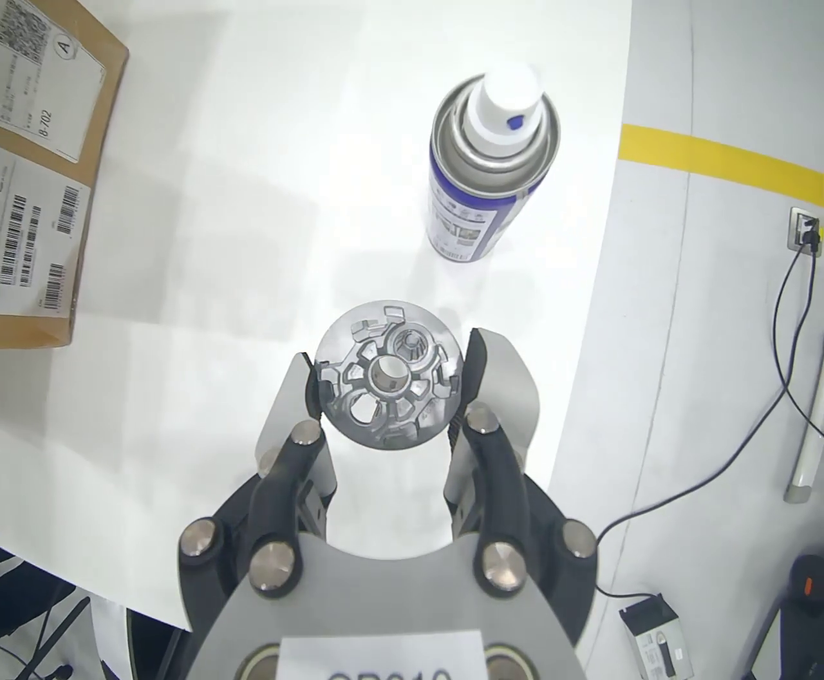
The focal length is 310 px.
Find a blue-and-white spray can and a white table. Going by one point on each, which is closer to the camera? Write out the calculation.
Blue-and-white spray can: at (478, 193), depth ≈ 10.0 cm
White table: at (257, 160), depth ≈ 20.5 cm
Compare the depths: 10.0 < 20.5
Closer: blue-and-white spray can
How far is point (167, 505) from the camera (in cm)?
23.2
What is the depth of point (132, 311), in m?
0.222
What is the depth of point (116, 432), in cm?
23.1
